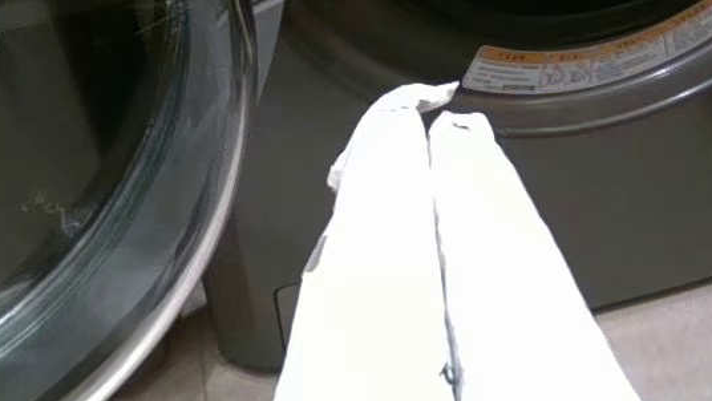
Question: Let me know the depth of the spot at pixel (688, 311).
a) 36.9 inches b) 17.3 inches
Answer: a)

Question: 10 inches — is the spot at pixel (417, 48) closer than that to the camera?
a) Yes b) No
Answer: b)

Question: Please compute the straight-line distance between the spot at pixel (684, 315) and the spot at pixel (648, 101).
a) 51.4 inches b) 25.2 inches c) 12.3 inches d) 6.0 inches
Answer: c)

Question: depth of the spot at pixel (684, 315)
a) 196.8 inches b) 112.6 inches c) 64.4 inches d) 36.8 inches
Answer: d)

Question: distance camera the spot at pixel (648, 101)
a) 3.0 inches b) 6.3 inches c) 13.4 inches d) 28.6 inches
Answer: d)

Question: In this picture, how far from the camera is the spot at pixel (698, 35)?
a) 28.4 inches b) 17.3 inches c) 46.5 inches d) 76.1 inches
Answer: a)

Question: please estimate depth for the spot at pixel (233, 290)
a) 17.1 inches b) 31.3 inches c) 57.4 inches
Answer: b)

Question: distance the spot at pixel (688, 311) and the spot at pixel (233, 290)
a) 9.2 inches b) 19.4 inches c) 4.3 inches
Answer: b)

